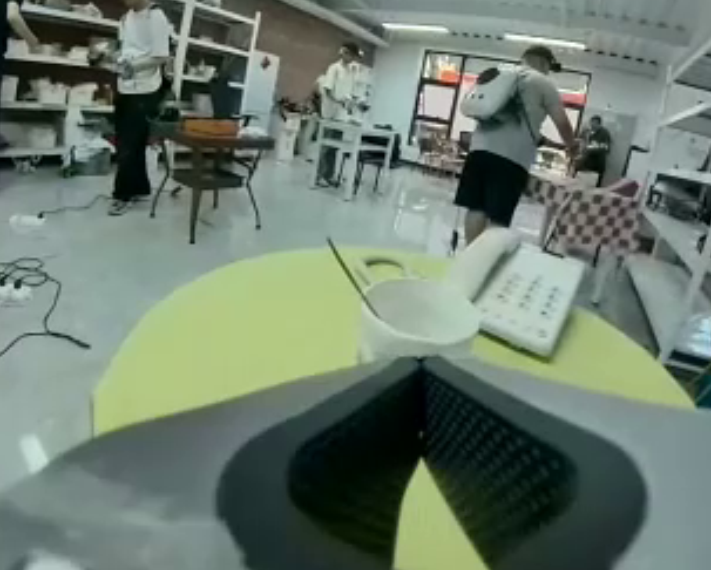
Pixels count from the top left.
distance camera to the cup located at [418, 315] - 1.0ft.
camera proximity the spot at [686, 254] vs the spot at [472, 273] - The spot at [472, 273].
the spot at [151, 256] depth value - 5.9ft.
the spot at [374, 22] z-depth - 13.4ft.
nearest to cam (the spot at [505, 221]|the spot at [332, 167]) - The spot at [505, 221].
